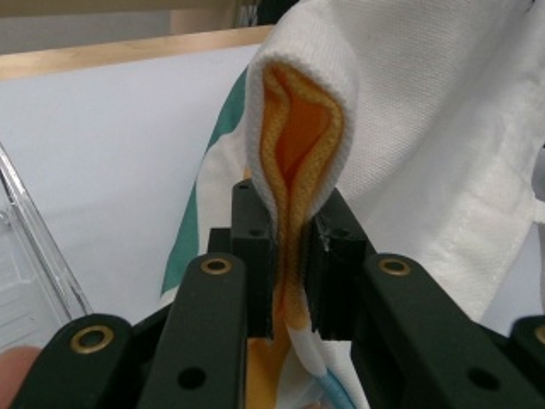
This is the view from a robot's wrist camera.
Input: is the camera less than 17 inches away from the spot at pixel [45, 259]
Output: yes
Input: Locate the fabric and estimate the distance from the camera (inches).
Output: [293, 171], 3.5 inches
